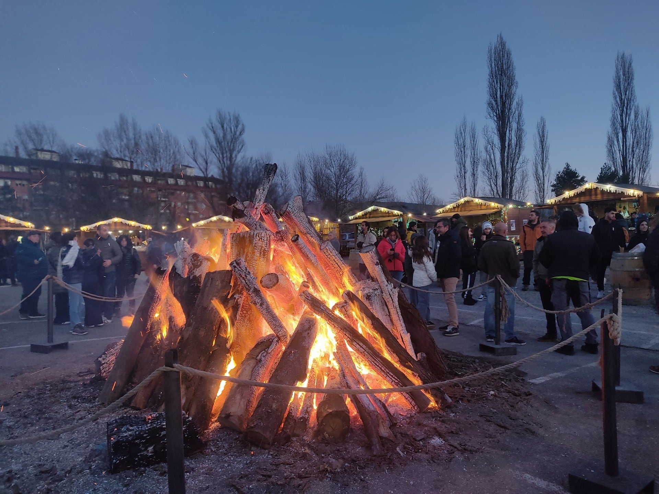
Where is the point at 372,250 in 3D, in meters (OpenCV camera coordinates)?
(0.60, 0.05, 5.68)

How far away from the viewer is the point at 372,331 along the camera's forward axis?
446 cm

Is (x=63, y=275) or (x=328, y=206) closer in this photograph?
(x=63, y=275)

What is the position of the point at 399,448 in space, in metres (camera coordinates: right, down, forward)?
(0.57, 1.66, 3.38)

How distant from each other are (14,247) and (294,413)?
640 inches

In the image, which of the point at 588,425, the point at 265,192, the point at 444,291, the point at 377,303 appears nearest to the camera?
the point at 588,425

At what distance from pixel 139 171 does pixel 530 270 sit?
36.3 meters

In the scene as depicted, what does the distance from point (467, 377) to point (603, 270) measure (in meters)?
8.76

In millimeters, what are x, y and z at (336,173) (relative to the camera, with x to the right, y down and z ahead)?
(626, -6552, 36500)

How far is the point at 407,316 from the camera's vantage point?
5180 millimetres

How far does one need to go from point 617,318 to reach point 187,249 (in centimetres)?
504

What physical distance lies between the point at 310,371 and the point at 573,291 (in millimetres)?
4410

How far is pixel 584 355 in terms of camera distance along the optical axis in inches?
236

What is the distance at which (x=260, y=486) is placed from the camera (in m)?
2.92

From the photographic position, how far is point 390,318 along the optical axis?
4969mm

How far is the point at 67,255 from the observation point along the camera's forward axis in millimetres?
8766

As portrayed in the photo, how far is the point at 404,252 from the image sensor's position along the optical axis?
9609 mm

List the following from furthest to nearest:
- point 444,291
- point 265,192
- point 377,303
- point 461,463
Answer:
point 444,291
point 265,192
point 377,303
point 461,463

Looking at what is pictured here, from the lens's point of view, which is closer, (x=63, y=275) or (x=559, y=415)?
(x=559, y=415)

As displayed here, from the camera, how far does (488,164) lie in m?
36.5

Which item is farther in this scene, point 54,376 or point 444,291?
point 444,291

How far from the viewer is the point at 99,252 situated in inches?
356

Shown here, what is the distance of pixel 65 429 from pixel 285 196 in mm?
37789
